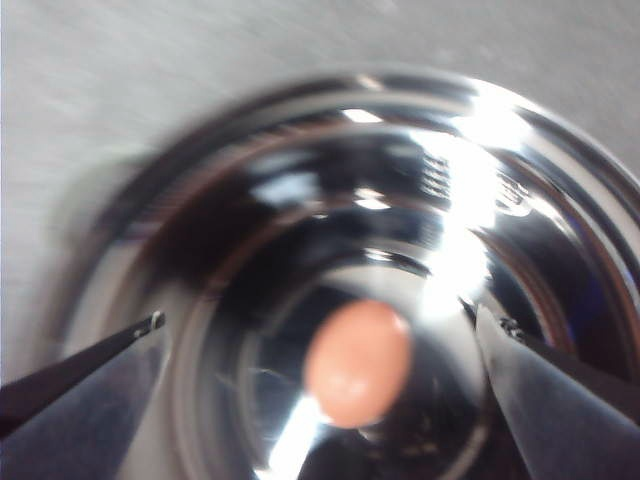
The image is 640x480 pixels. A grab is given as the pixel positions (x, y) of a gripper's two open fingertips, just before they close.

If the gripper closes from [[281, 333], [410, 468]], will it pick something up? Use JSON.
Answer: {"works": true}

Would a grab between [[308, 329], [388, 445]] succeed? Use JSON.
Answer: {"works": true}

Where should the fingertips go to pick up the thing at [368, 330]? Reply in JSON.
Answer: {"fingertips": [[313, 328], [411, 417]]}

